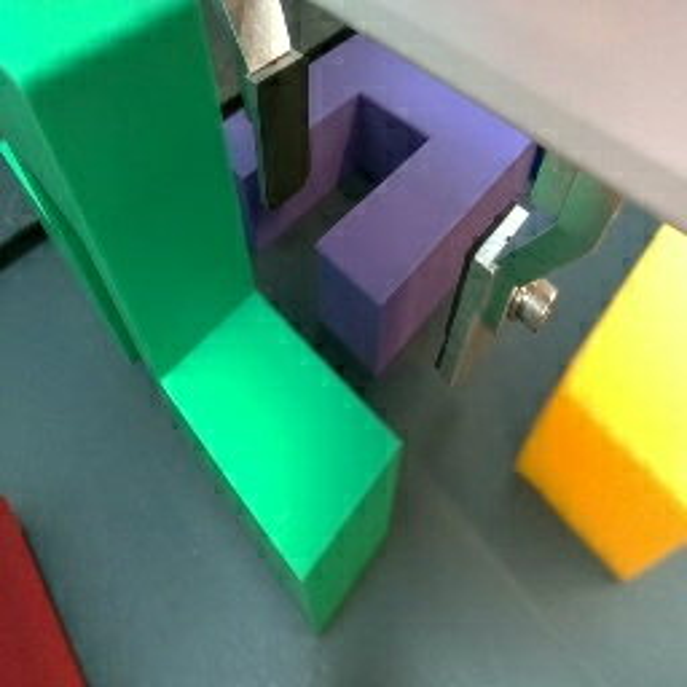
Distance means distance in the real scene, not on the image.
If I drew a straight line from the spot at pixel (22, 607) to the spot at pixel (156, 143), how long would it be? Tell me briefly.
About 90 millimetres, straight-line.
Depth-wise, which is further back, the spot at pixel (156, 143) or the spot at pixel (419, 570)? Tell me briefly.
The spot at pixel (419, 570) is more distant.
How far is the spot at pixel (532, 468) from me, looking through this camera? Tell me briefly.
128 millimetres from the camera.
